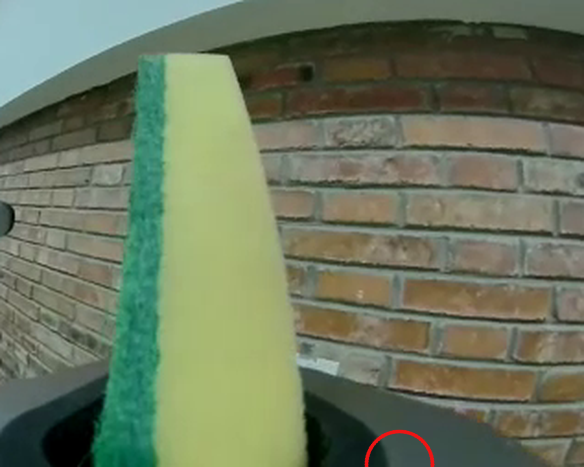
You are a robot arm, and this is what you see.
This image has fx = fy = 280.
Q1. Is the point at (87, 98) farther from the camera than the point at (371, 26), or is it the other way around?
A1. It's the point at (87, 98).

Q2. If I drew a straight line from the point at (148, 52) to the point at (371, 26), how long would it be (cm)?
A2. Best guess: 41.8 centimeters.

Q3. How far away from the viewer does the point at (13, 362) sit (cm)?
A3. 58.7 centimeters from the camera.

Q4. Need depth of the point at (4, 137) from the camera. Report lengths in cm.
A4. Maybe 70.6 centimeters.

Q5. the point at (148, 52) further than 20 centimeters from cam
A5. yep

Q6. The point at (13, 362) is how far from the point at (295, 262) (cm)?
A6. They're about 101.1 centimeters apart.

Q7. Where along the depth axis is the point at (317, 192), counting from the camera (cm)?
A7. That's 44.5 centimeters.

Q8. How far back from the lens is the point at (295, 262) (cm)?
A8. The depth is 44.3 centimeters.

